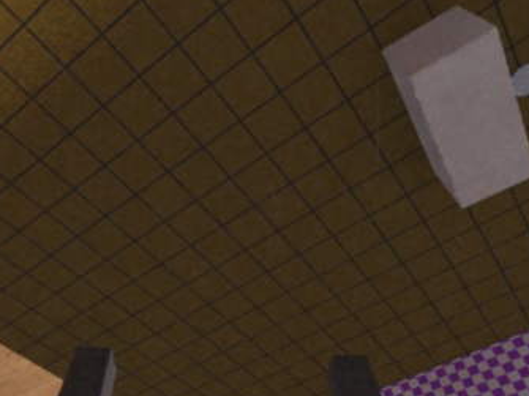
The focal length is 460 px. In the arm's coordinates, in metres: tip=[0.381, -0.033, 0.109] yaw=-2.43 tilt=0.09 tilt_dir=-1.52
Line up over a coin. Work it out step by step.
Coin: pixel (528, 78)
Going straight down, the gripper lands at: (211, 121)
Gap right in the picture ≈ 0.167 m
Gap up in the picture ≈ 0.025 m
Picture right, in the arm's axes = (cos(yaw), sin(yaw)) = (cos(-2.43), sin(-2.43)) = (-0.757, -0.653)
Picture up, in the arm's axes = (-sin(yaw), cos(yaw)) = (0.653, -0.757)
Move = gap right × picture right + gap up × picture up = 0.167 × (-0.757, -0.653) + 0.025 × (0.653, -0.757) = (-0.110, -0.128) m
New position = tip + move = (0.381, -0.033) + (-0.110, -0.128) = (0.271, -0.161) m
Distance to move = √((-0.110)² + (-0.128)²) = 0.169 m
Lined up before the move (within 0.02 m)? 0.169 ≥ 0.02, so no
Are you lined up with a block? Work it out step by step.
Block: pixel (463, 104)
Going straight down, the gripper lands at: (211, 121)
Gap right in the picture ≈ 0.115 m
Gap up in the picture ≈ 0.026 m
Picture right, in the arm's axes = (cos(yaw), sin(yaw)) = (cos(-2.43), sin(-2.43)) = (-0.757, -0.653)
Picture up, in the arm's axes = (-sin(yaw), cos(yaw)) = (0.653, -0.757)
Move = gap right × picture right + gap up × picture up = 0.115 × (-0.757, -0.653) + 0.026 × (0.653, -0.757) = (-0.070, -0.095) m
New position = tip + move = (0.381, -0.033) + (-0.070, -0.095) = (0.311, -0.128) m
Distance to move = √((-0.070)² + (-0.095)²) = 0.118 m
Lined up (within 0.02 m)? 0.118 ≥ 0.02, so no
